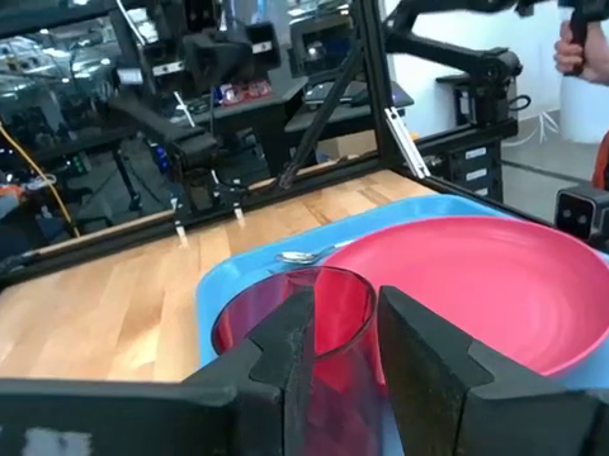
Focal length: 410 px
| gripper tip distance to the spoon (cm) | 41.8 |
